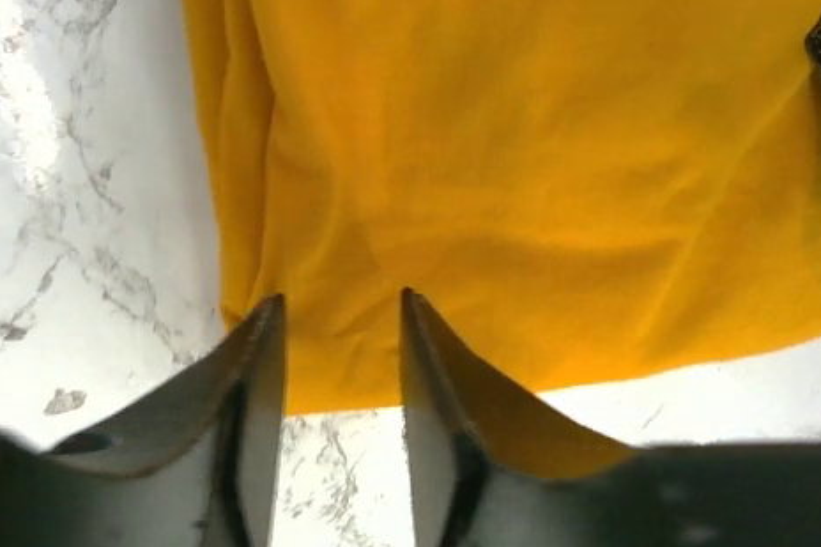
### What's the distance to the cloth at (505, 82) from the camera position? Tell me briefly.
That's 13.9 cm.

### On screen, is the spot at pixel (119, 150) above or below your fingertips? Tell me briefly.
The spot at pixel (119, 150) appears above the fingertips in the image.

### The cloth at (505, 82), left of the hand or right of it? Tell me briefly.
For the cloth at (505, 82), it's right.

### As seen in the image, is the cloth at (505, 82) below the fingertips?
No.

